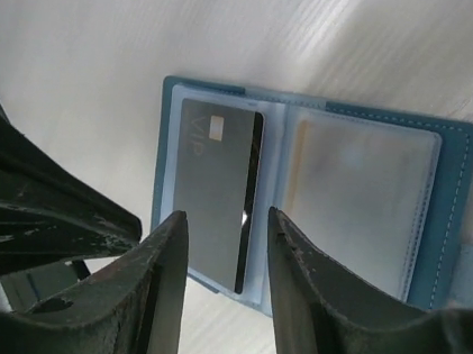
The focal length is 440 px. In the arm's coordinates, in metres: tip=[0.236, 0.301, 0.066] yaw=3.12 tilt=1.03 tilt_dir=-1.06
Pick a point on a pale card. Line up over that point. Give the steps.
Pale card: pixel (357, 196)
Spot straight below the gripper: (301, 204)
Gap right in the picture ≈ 0.025 m
Gap up in the picture ≈ 0.006 m
Picture right, in the arm's axes = (cos(yaw), sin(yaw)) = (cos(3.12), sin(3.12)) = (-1.000, 0.022)
Picture up, in the arm's axes = (-sin(yaw), cos(yaw)) = (-0.022, -1.000)
Move = gap right × picture right + gap up × picture up = 0.025 × (-1.000, 0.022) + 0.006 × (-0.022, -1.000) = (-0.025, -0.005) m
Goal = tip + move = (0.236, 0.301) + (-0.025, -0.005) = (0.211, 0.296) m
Length of the move = √((-0.025)² + (-0.005)²) = 0.025 m
Lined up to begin with (within 0.02 m)? 0.025 ≥ 0.02, so no
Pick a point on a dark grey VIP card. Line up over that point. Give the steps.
Dark grey VIP card: pixel (211, 190)
Spot straight below the gripper: (301, 204)
Gap right in the picture ≈ -0.051 m
Gap up in the picture ≈ 0.002 m
Picture right, in the arm's axes = (cos(yaw), sin(yaw)) = (cos(3.12), sin(3.12)) = (-1.000, 0.022)
Picture up, in the arm's axes = (-sin(yaw), cos(yaw)) = (-0.022, -1.000)
Move = gap right × picture right + gap up × picture up = -0.051 × (-1.000, 0.022) + 0.002 × (-0.022, -1.000) = (0.051, -0.003) m
Goal = tip + move = (0.236, 0.301) + (0.051, -0.003) = (0.287, 0.298) m
Length of the move = √(0.051² + (-0.003)²) = 0.051 m
Lined up to begin with (within 0.02 m)? 0.051 ≥ 0.02, so no
